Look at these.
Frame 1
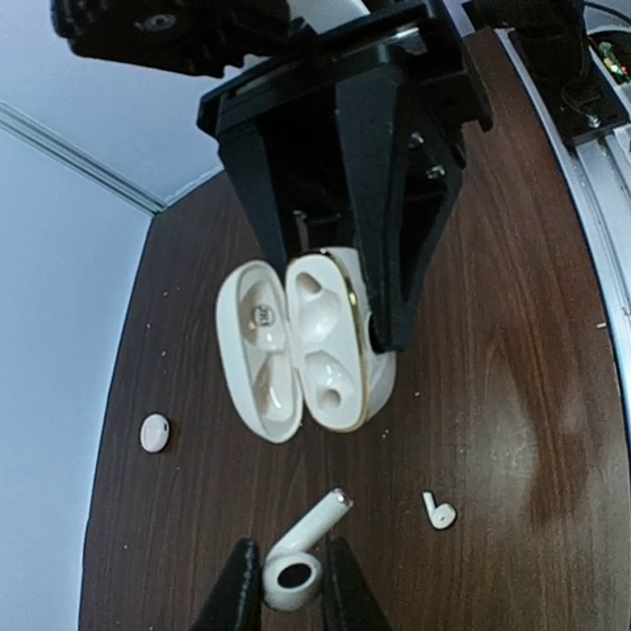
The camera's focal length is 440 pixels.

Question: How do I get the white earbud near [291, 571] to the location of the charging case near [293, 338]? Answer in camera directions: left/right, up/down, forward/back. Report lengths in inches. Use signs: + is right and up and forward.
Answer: [+0.0, +2.0, +1.7]

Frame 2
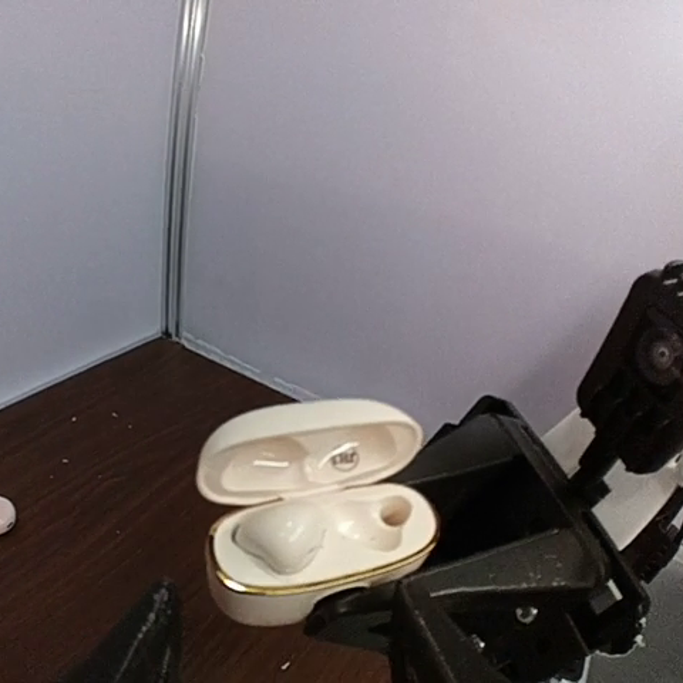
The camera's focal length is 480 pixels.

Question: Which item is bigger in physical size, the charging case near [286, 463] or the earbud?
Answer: charging case

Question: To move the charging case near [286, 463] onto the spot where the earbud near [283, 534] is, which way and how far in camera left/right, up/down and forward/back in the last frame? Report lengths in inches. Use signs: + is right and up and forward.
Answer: [+0.0, -0.4, -0.7]

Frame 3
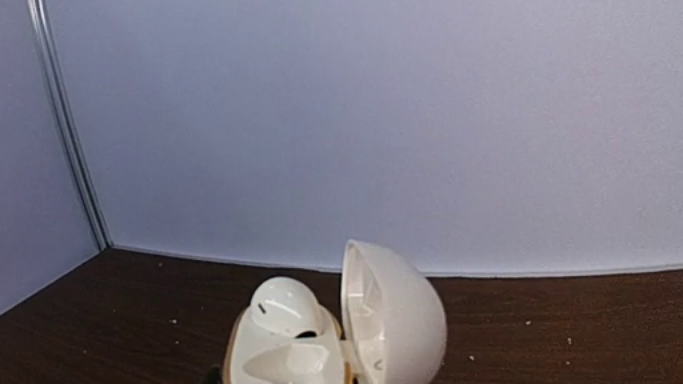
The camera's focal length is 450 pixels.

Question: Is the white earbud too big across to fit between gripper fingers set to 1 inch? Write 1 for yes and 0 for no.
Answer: 0

